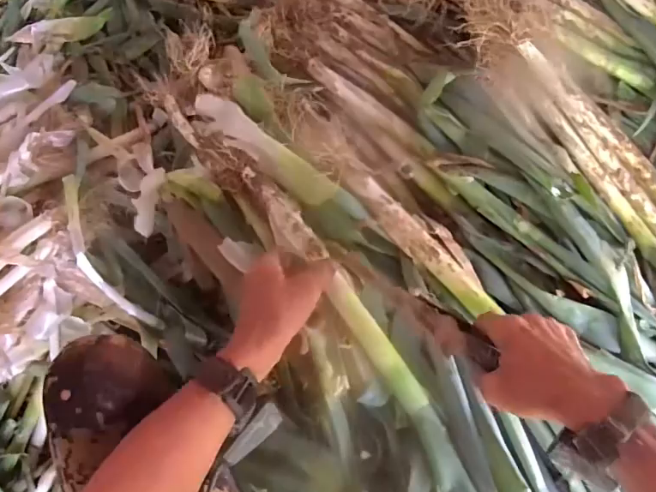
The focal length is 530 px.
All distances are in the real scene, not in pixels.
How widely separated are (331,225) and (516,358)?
254mm

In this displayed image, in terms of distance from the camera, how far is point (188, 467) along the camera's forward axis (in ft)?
1.173

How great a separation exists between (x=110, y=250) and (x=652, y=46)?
0.858m

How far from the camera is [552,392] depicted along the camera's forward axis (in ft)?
1.205

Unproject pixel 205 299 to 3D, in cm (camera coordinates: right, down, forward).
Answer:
(-20.3, 8.6, 85.6)

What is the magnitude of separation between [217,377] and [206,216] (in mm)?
257

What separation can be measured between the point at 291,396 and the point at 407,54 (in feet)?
1.783

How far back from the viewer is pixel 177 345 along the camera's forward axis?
0.787 metres

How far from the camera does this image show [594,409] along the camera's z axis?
33.9 centimetres

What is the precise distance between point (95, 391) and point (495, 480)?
35.7 centimetres

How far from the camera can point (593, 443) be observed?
33.0 centimetres

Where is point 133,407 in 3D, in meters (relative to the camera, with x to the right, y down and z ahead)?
(-0.155, 0.124, 0.383)

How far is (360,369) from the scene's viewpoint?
20.20 inches

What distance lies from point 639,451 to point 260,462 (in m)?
0.573

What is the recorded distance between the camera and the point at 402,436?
48.3cm

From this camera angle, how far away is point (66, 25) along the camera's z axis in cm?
93.9

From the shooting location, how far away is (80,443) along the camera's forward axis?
13.85 inches

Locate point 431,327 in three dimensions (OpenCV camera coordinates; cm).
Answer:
(9.5, 7.4, 47.3)
